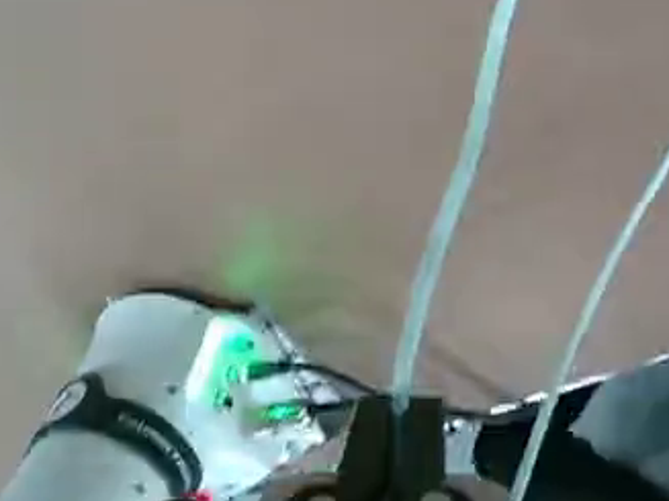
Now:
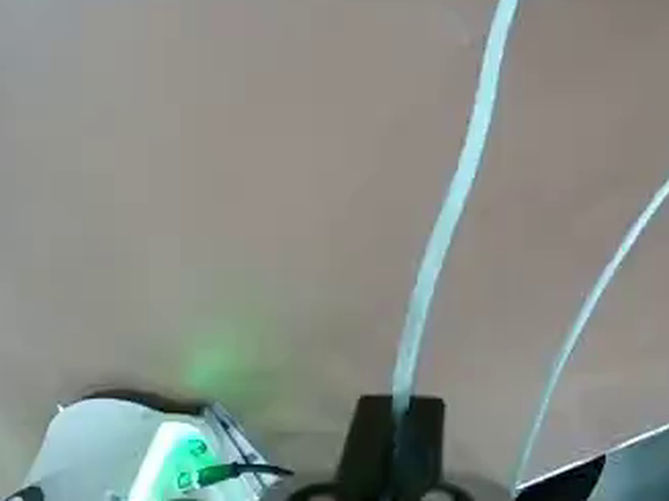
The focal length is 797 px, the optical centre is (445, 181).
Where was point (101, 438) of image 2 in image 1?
[152, 333]
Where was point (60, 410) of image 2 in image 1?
[109, 303]
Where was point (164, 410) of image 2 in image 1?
[214, 306]
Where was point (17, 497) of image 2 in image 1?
[78, 383]
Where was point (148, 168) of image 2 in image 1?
[206, 76]
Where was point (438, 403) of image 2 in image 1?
on the gripper
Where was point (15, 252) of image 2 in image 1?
[69, 150]
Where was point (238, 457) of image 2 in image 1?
[282, 355]
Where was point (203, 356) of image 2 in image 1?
[248, 260]
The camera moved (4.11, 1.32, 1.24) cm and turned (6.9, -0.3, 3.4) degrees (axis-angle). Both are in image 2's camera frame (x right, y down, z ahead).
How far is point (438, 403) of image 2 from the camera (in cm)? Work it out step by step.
In image 1: it moves with the camera, so can't triangulate
Estimated depth ≈ 14.6 cm
